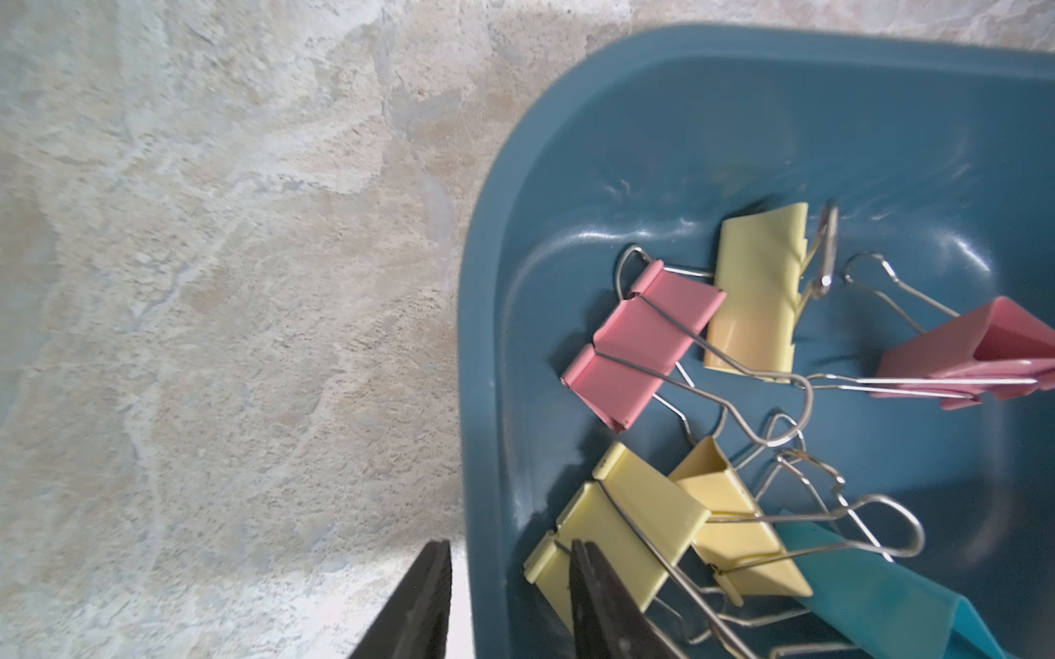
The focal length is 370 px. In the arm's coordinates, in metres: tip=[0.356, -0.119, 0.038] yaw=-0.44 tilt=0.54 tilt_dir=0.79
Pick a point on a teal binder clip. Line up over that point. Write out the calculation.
Teal binder clip: at (903, 616)
Going straight down, the gripper lands at: (510, 518)
Error right in the picture ≈ 0.105 m
Error up in the picture ≈ -0.023 m
Picture right, in the arm's axes = (cos(yaw), sin(yaw)) = (cos(-0.44), sin(-0.44)) = (0.905, -0.426)
Picture up, in the arm's axes = (-sin(yaw), cos(yaw)) = (0.426, 0.905)
Move = error right · picture right + error up · picture up = 0.105 · (0.905, -0.426) + (-0.023) · (0.426, 0.905) = (0.085, -0.066) m
Goal = tip + move = (0.356, -0.119) + (0.085, -0.066) = (0.441, -0.185) m
Length of the move = √(0.085² + (-0.066)²) = 0.108 m
Lined up already (within 0.02 m)? 0.108 ≥ 0.02, so no
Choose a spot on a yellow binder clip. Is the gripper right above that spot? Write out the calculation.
Yellow binder clip: at (764, 252)
Going straight down, the gripper lands at: (510, 518)
Error right in the picture ≈ 0.076 m
Error up in the picture ≈ 0.073 m
Picture right, in the arm's axes = (cos(yaw), sin(yaw)) = (cos(-0.44), sin(-0.44)) = (0.905, -0.426)
Picture up, in the arm's axes = (-sin(yaw), cos(yaw)) = (0.426, 0.905)
Move = error right · picture right + error up · picture up = 0.076 · (0.905, -0.426) + 0.073 · (0.426, 0.905) = (0.100, 0.034) m
Goal = tip + move = (0.356, -0.119) + (0.100, 0.034) = (0.456, -0.085) m
Length of the move = √(0.100² + 0.034²) = 0.106 m
Lined up (within 0.02 m)? 0.106 ≥ 0.02, so no
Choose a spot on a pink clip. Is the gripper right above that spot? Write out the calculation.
Pink clip: at (639, 337)
Going straight down, the gripper lands at: (510, 518)
Error right in the picture ≈ 0.040 m
Error up in the picture ≈ 0.050 m
Picture right, in the arm's axes = (cos(yaw), sin(yaw)) = (cos(-0.44), sin(-0.44)) = (0.905, -0.426)
Picture up, in the arm's axes = (-sin(yaw), cos(yaw)) = (0.426, 0.905)
Move = error right · picture right + error up · picture up = 0.040 · (0.905, -0.426) + 0.050 · (0.426, 0.905) = (0.058, 0.028) m
Goal = tip + move = (0.356, -0.119) + (0.058, 0.028) = (0.414, -0.091) m
Length of the move = √(0.058² + 0.028²) = 0.064 m
Lined up (within 0.02 m)? 0.064 ≥ 0.02, so no
